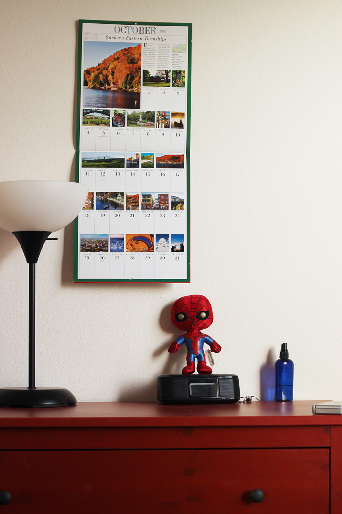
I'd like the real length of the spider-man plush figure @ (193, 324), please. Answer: I'd put the spider-man plush figure @ (193, 324) at 0.6 feet.
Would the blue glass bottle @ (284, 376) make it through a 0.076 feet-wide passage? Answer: No
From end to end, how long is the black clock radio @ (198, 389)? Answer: That's around 0.6 feet.
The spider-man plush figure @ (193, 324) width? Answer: Just about 0.3 feet.
